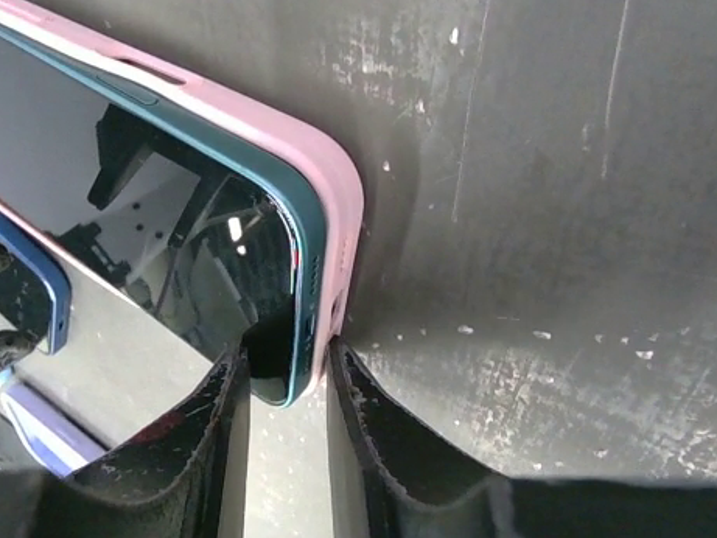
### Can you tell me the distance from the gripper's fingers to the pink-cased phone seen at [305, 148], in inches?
2 in

